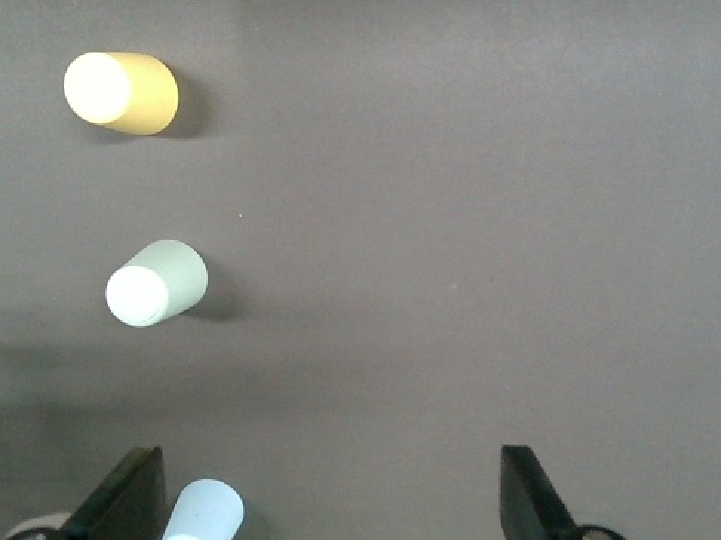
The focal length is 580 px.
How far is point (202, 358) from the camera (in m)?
0.604
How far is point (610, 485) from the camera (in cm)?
61.4
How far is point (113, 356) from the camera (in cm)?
60.8
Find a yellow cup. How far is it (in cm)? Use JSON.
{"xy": [119, 91], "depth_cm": 46.8}
